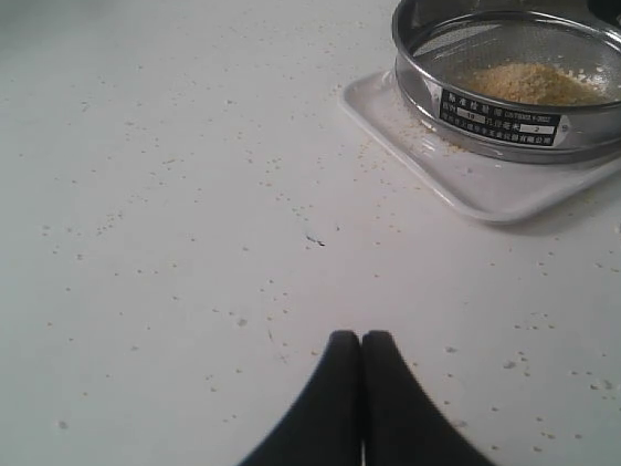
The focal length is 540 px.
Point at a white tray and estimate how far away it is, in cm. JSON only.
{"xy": [490, 189], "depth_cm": 34.5}
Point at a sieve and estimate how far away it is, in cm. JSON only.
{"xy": [455, 31], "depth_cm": 46.2}
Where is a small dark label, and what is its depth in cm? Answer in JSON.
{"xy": [506, 125], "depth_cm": 33.7}
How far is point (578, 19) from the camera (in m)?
0.453
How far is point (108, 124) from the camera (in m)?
0.415
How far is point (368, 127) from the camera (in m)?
0.389
